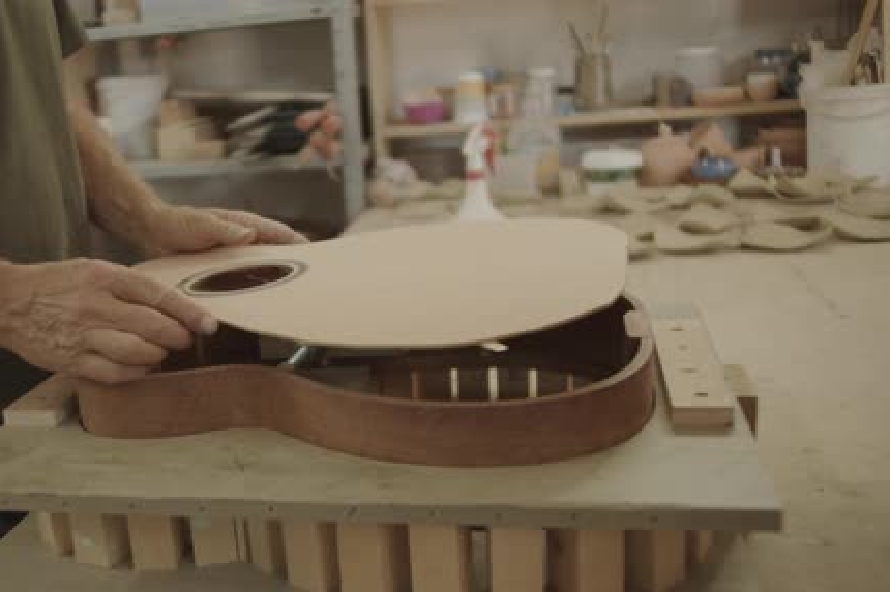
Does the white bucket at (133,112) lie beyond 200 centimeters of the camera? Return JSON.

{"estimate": true}

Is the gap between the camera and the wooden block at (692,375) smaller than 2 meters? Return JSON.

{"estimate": true}

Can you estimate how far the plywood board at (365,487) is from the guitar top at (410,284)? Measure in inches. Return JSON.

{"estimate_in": 10.2}

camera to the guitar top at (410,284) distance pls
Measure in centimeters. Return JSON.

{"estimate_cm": 133.8}

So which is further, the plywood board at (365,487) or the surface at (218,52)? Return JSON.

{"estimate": "surface at (218,52)"}

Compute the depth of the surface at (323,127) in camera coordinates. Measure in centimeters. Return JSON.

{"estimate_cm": 308.6}

